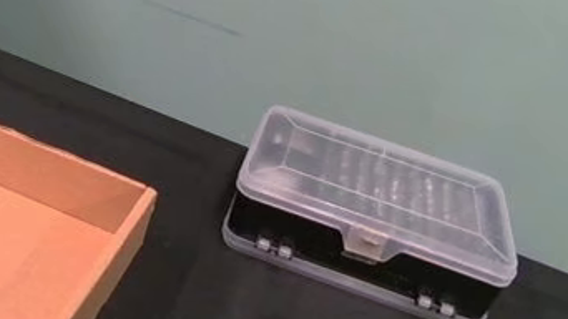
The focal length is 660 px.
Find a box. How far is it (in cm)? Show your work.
Location: (397, 226)
Endpoints: (242, 171), (516, 268)
Apparent size = sqrt((516 - 242)**2 + (268 - 171)**2) = 291 px
Physical size ~ 15.2 cm
Depth = focal length * physical size / apparent size = 660 * 15.2 / 291 = 34.5 cm
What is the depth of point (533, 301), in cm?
39.7
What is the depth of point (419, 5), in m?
0.64
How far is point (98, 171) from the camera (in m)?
0.35
